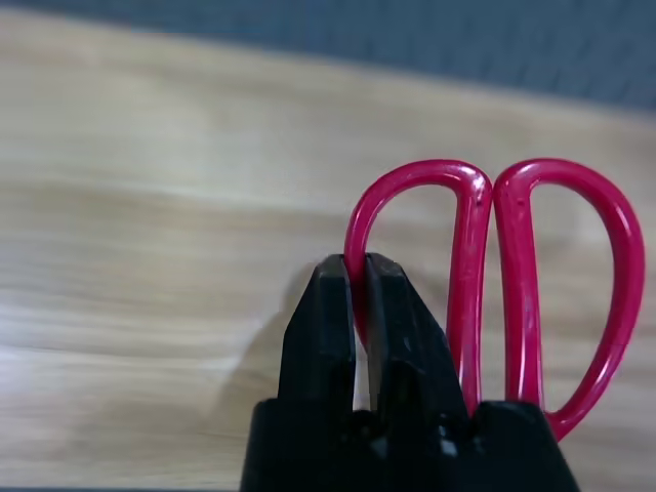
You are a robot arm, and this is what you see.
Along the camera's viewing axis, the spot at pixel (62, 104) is 192 mm out.
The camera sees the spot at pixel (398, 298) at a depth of 91 mm.
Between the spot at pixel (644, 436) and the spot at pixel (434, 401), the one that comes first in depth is the spot at pixel (434, 401).
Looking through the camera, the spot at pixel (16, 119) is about 186 mm away.
